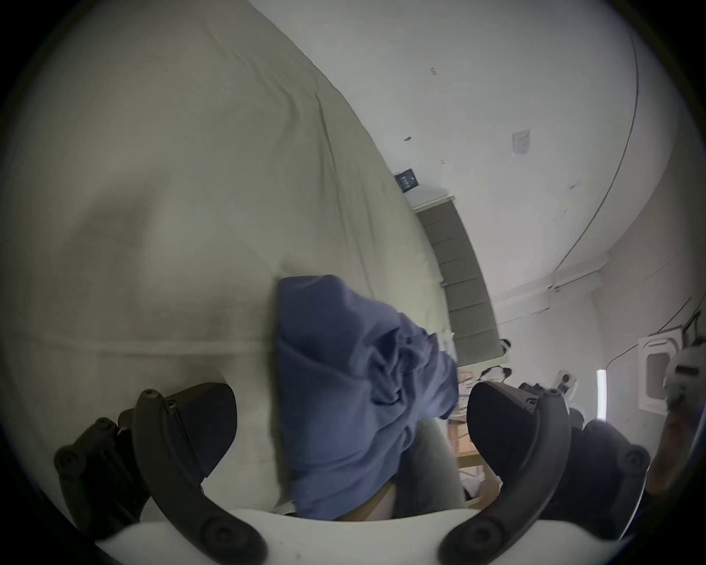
What's the camera depth reading for the point at (431, 331)? Answer: approximately 26.3 inches
What's the camera depth reading for the point at (342, 247)? Answer: approximately 9.7 inches
What's the camera depth reading for the point at (227, 333)? Answer: approximately 3.8 inches
What's the camera depth reading for the point at (273, 409)? Answer: approximately 4.1 inches
